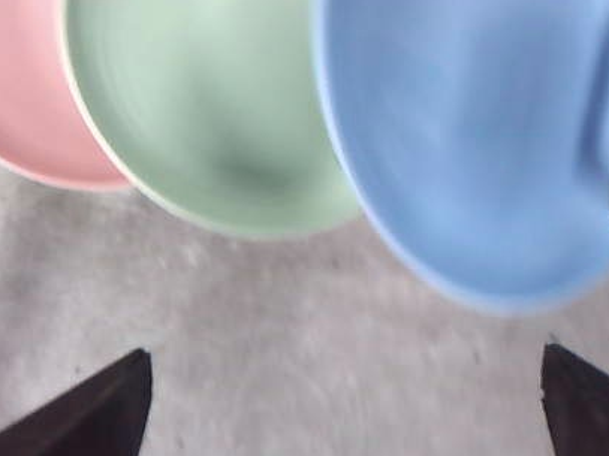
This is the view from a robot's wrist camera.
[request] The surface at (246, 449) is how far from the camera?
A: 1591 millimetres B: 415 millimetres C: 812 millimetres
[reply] B: 415 millimetres
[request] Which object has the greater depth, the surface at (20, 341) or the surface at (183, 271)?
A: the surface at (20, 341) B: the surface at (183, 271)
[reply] A: the surface at (20, 341)
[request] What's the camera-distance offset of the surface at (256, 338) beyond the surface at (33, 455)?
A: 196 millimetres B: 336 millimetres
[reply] B: 336 millimetres
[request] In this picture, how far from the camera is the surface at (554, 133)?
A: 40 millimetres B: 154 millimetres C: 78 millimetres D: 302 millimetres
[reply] D: 302 millimetres
